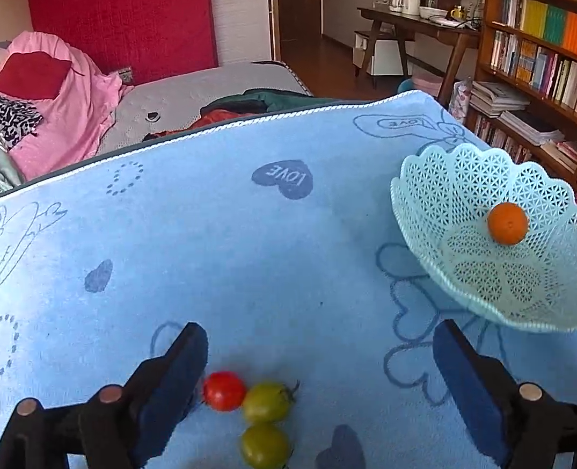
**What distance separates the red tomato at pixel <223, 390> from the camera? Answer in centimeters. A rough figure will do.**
The red tomato at pixel <223, 390> sits about 18 cm away.

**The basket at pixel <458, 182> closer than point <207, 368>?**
No.

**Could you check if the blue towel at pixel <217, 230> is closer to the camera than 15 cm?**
No.

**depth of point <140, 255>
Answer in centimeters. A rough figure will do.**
Estimated at 29 cm.

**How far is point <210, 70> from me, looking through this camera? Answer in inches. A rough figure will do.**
About 77 in from the camera.

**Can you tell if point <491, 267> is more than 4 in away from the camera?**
Yes.

